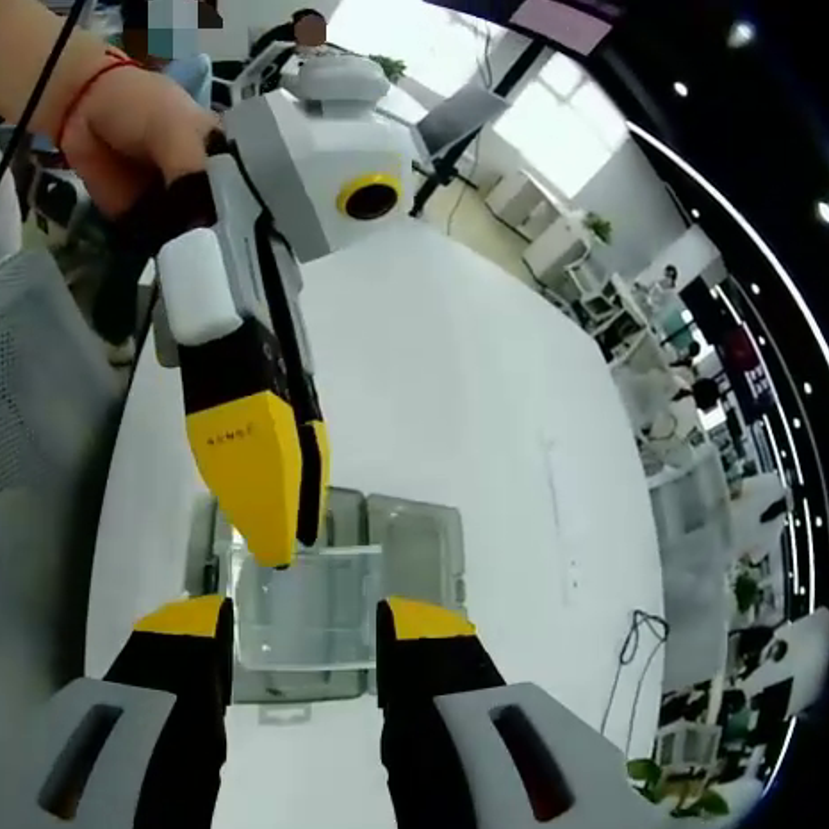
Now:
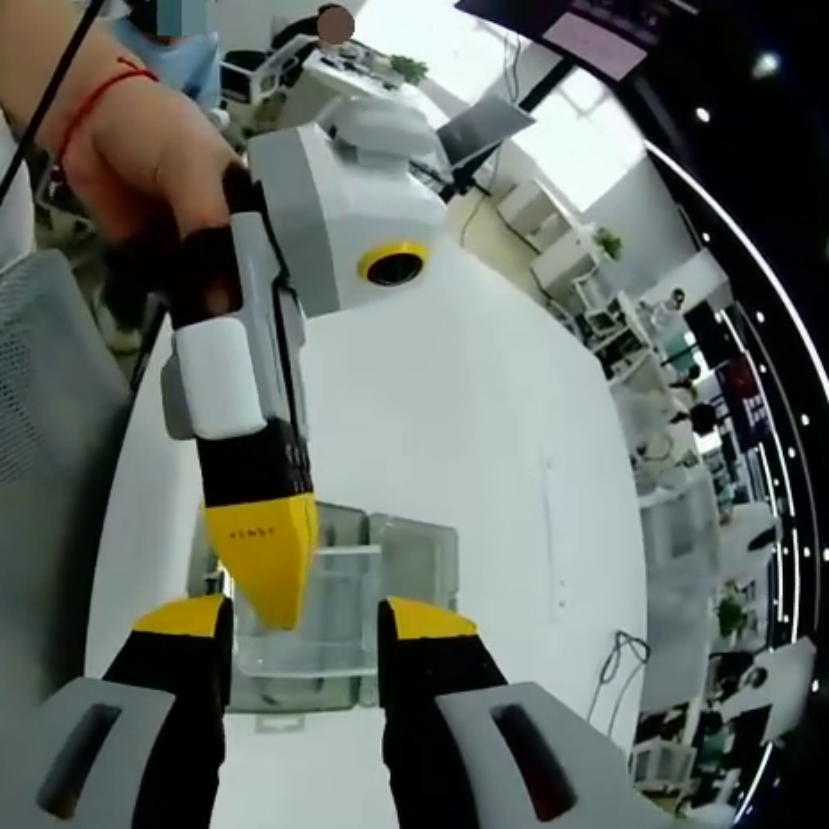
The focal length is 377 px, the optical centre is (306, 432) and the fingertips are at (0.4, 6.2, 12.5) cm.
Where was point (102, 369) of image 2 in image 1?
[94, 363]
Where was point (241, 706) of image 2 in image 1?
[243, 698]
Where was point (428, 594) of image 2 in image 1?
[433, 577]
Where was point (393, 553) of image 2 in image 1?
[393, 538]
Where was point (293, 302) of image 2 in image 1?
[286, 251]
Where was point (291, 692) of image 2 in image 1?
[296, 684]
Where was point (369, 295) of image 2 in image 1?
[352, 232]
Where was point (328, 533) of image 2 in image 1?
[328, 521]
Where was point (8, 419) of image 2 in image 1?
[1, 413]
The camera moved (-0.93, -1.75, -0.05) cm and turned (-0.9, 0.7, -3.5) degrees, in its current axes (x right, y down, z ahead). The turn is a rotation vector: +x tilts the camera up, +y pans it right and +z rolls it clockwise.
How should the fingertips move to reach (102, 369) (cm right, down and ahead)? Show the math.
In image 1: (94, 363)
Lens distortion: too large to triangulate
Depth by eye: about 24.5 cm
Right of the camera: about -14.9 cm
Down from the camera: about -4.6 cm
Offset = (right, down, depth) - fingertips = (-14.9, -4.6, 24.5) - (0.4, 6.2, 12.5) = (-15.3, -10.8, 12.0) cm
Between the fingers? no
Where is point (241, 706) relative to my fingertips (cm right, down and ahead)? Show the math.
In image 1: (243, 698)
Lens distortion: too large to triangulate
Depth by eye: about 19.9 cm
Right of the camera: about -4.3 cm
Down from the camera: about 18.2 cm
Offset = (right, down, depth) - fingertips = (-4.3, 18.2, 19.9) - (0.4, 6.2, 12.5) = (-4.7, 12.0, 7.4) cm
Between the fingers? no
